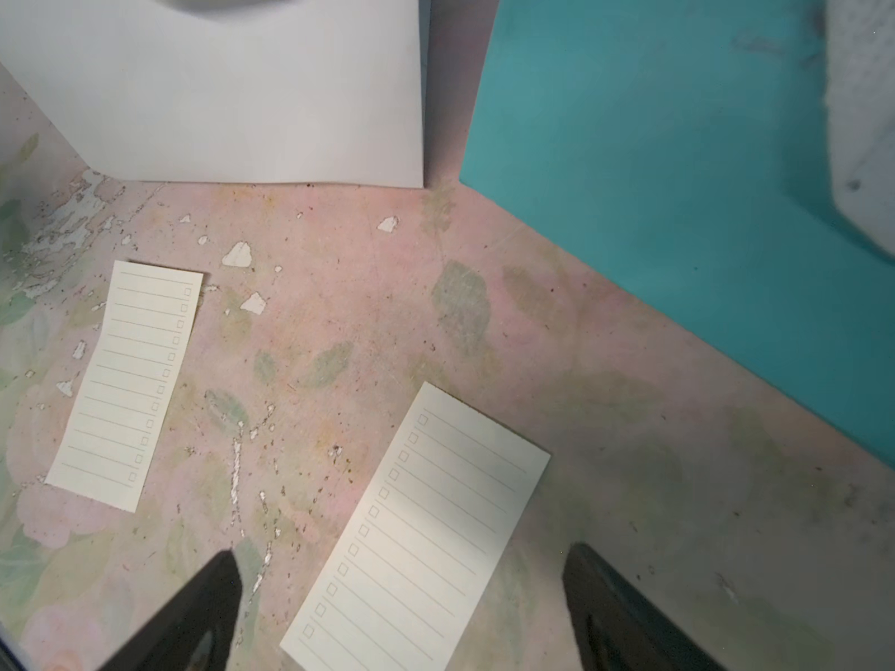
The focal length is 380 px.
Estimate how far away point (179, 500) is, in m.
0.218
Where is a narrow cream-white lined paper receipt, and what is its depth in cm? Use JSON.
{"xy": [385, 611], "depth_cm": 18.1}
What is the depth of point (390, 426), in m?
0.202
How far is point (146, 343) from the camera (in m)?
0.250
